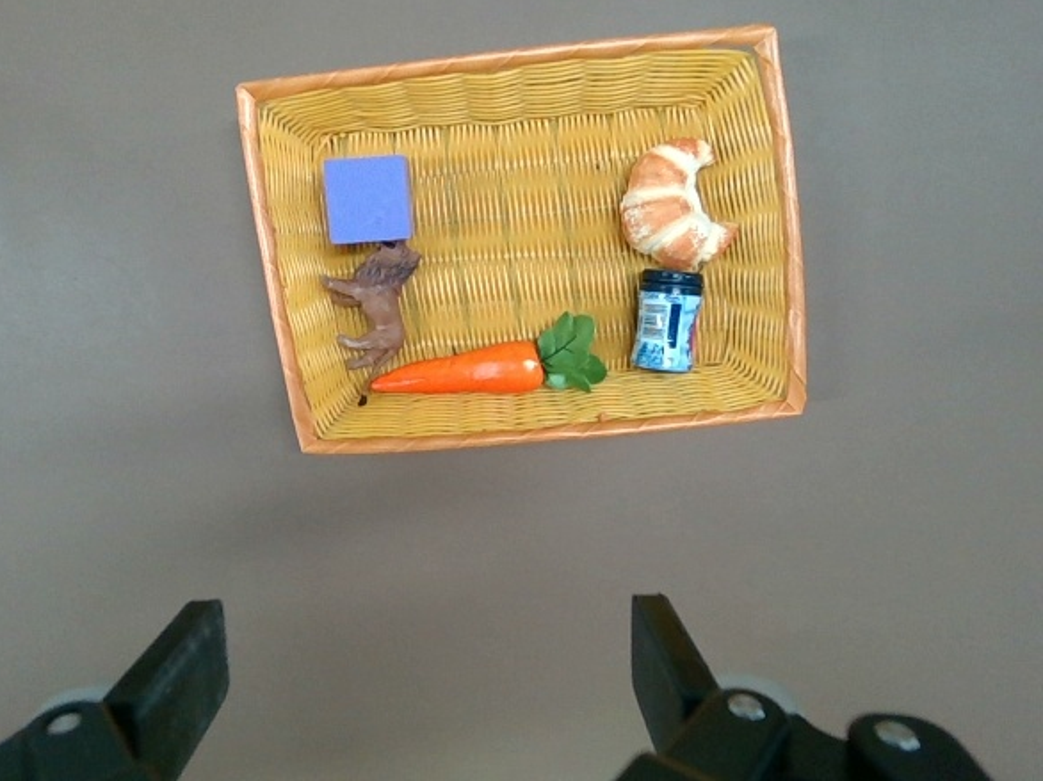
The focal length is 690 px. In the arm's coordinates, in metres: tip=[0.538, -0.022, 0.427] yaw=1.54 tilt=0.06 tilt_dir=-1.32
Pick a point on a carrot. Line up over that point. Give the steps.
Carrot: at (557, 362)
Spot straight below the gripper: (489, 365)
Gap right in the picture ≈ 0.054 m
Gap up in the picture ≈ 0.003 m
Picture right, in the arm's axes = (cos(yaw), sin(yaw)) = (cos(1.54), sin(1.54)) = (0.031, 1.000)
Picture up, in the arm's axes = (-sin(yaw), cos(yaw)) = (-1.000, 0.031)
Move = gap right × picture right + gap up × picture up = 0.054 × (0.031, 1.000) + 0.003 × (-1.000, 0.031) = (-0.001, 0.054) m
Target = tip + move = (0.538, -0.022) + (-0.001, 0.054) = (0.537, 0.032) m
Length of the move = √((-0.001)² + 0.054²) = 0.054 m
Lined up to begin with (within 0.02 m)? 0.054 ≥ 0.02, so no
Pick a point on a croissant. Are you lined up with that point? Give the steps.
Croissant: at (670, 228)
Spot straight below the gripper: (489, 365)
Gap right in the picture ≈ 0.137 m
Gap up in the picture ≈ 0.106 m
Picture right, in the arm's axes = (cos(yaw), sin(yaw)) = (cos(1.54), sin(1.54)) = (0.031, 1.000)
Picture up, in the arm's axes = (-sin(yaw), cos(yaw)) = (-1.000, 0.031)
Move = gap right × picture right + gap up × picture up = 0.137 × (0.031, 1.000) + 0.106 × (-1.000, 0.031) = (-0.102, 0.140) m
Target = tip + move = (0.538, -0.022) + (-0.102, 0.140) = (0.436, 0.118) m
Length of the move = √((-0.102)² + 0.140²) = 0.173 m
Lined up (within 0.02 m)? 0.173 ≥ 0.02, so no
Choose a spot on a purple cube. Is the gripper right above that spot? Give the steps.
Purple cube: at (369, 189)
Spot straight below the gripper: (489, 365)
Gap right in the picture ≈ -0.085 m
Gap up in the picture ≈ 0.135 m
Picture right, in the arm's axes = (cos(yaw), sin(yaw)) = (cos(1.54), sin(1.54)) = (0.031, 1.000)
Picture up, in the arm's axes = (-sin(yaw), cos(yaw)) = (-1.000, 0.031)
Move = gap right × picture right + gap up × picture up = -0.085 × (0.031, 1.000) + 0.135 × (-1.000, 0.031) = (-0.138, -0.081) m
Target = tip + move = (0.538, -0.022) + (-0.138, -0.081) = (0.400, -0.103) m
Length of the move = √((-0.138)² + (-0.081)²) = 0.160 m
Lined up (within 0.02 m)? 0.160 ≥ 0.02, so no
